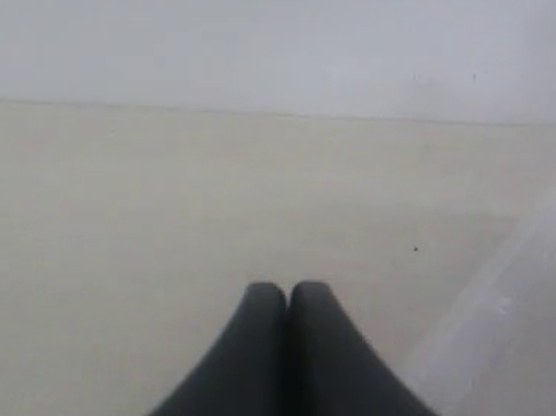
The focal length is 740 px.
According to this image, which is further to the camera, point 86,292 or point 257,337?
point 86,292

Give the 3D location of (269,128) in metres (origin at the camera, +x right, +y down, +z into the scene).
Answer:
(-0.007, -0.070, 0.643)

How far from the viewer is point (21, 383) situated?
38.2 cm

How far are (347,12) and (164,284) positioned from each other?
30.3 centimetres

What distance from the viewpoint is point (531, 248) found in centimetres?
42.2

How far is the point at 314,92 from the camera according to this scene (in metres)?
0.662

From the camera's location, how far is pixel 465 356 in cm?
37.3

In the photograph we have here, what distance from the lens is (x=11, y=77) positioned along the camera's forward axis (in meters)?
0.666

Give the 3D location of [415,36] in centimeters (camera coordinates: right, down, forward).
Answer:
(11.9, -14.9, 63.3)

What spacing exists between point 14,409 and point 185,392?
317 mm

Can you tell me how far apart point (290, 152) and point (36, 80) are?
0.246m

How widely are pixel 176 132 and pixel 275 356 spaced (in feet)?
1.821

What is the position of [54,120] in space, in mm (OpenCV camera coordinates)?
(-196, -77, 651)

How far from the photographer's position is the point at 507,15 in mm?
621

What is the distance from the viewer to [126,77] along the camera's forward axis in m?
0.662

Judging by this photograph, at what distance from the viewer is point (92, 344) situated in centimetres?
40.6

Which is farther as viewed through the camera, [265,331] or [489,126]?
[489,126]

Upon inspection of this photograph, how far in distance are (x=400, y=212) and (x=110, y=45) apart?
0.990 ft

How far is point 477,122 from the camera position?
0.669m

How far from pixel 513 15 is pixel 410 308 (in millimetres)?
316

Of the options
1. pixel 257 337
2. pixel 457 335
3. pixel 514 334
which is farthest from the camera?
pixel 514 334

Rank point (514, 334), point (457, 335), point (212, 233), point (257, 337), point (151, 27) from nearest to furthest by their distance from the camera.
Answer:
point (257, 337), point (457, 335), point (514, 334), point (212, 233), point (151, 27)

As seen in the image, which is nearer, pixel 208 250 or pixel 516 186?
pixel 208 250
